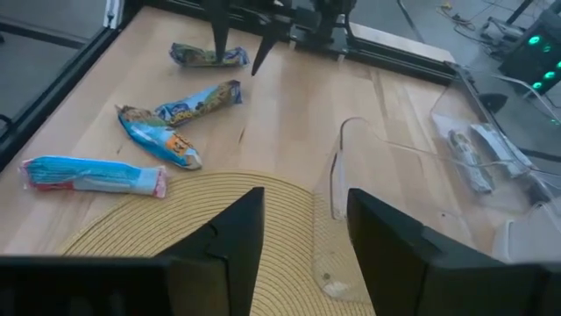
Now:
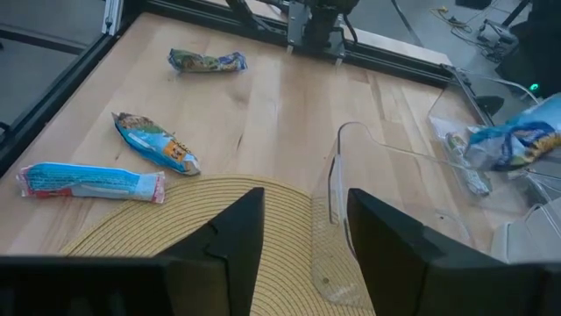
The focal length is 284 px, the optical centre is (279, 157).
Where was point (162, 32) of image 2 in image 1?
[164, 25]
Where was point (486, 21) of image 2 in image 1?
[489, 19]
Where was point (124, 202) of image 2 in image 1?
[126, 196]
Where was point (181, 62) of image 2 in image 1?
[183, 56]
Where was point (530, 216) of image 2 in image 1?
[532, 214]
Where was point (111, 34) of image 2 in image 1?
[113, 28]
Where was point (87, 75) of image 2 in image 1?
[88, 68]
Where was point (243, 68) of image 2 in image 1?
[245, 63]
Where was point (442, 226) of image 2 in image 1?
[443, 223]
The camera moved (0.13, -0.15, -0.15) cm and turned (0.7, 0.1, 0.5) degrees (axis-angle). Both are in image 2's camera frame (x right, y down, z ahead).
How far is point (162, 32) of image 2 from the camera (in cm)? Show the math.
Match in image 1: (164, 25)
Lens distortion: small
With the camera's turn undone = (164, 25) rotated by (-0.7, -0.1, -0.5) degrees = (163, 30)
Disparity in y = 30 - 32 = -2 px, too small to triangulate
Estimated depth: about 52.3 cm
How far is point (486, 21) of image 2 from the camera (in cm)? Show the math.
Match in image 1: (489, 19)
Lens distortion: small
With the camera's turn undone = (489, 19) rotated by (-0.7, -0.1, -0.5) degrees = (486, 22)
Disparity in y = 22 - 21 = 1 px, too small to triangulate
Estimated depth: about 405.1 cm
